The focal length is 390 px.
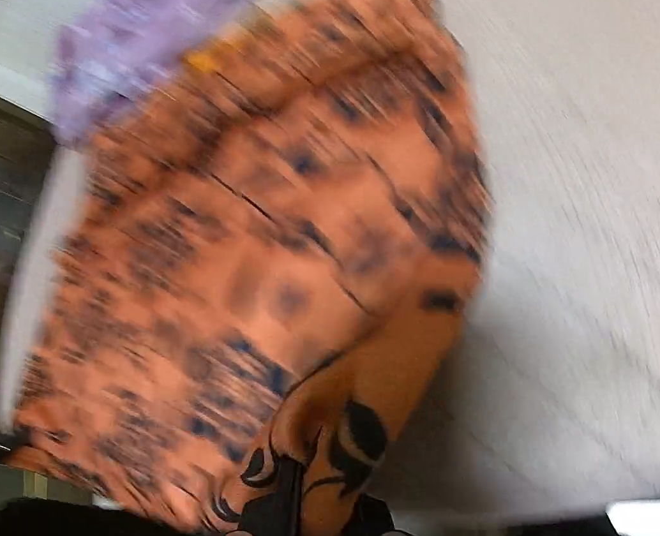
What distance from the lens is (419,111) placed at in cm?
22.5

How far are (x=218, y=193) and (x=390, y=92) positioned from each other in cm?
14.7

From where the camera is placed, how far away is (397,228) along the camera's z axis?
19.4 cm

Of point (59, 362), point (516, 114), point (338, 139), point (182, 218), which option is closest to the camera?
point (516, 114)

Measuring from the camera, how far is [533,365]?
133 mm

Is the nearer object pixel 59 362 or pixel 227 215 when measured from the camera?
pixel 227 215

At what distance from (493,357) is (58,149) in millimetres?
1457

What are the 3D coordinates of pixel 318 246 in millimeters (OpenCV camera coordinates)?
(-6, -12, 216)

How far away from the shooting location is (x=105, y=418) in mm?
274

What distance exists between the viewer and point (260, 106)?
0.307 metres

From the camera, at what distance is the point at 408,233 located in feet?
0.622

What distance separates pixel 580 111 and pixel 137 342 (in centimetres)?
34.2

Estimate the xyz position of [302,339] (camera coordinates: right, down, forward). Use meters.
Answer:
(-0.014, 0.036, 0.197)

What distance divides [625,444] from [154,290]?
1.046ft

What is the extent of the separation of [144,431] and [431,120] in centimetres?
28.2

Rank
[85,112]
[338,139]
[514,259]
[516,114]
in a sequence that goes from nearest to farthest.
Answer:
[514,259]
[516,114]
[338,139]
[85,112]

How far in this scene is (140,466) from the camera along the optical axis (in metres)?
0.230

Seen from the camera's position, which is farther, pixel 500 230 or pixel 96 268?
pixel 96 268

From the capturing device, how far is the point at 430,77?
23.3cm

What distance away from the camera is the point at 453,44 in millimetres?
239

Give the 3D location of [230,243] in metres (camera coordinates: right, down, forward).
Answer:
(-0.067, -0.018, 0.261)

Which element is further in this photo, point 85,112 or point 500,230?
point 85,112

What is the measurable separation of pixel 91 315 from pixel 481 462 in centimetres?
37.3
